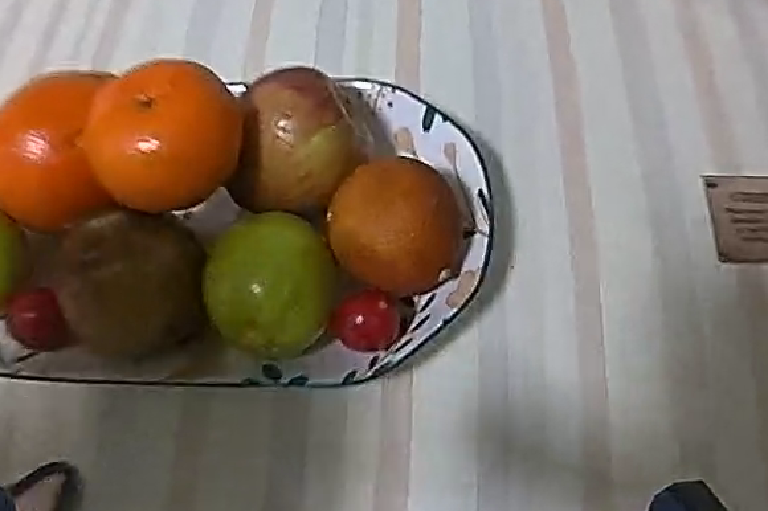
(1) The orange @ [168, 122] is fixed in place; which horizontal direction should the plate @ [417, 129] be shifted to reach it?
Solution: left
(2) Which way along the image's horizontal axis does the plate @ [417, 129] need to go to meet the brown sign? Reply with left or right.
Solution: right
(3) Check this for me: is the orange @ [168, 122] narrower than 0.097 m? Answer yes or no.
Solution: yes
